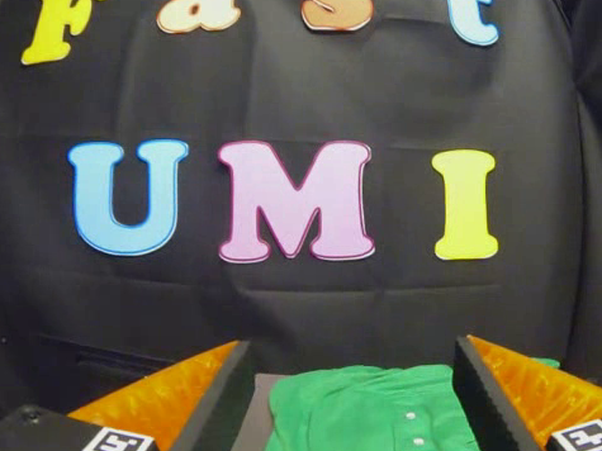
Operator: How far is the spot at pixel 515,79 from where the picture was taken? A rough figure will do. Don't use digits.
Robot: Nine hundred thirty-nine millimetres.
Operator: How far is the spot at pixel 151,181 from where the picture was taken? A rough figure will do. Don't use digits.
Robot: Nine hundred fifty-one millimetres.
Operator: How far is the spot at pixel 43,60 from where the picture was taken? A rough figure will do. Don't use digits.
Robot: Nine hundred seventy-eight millimetres.
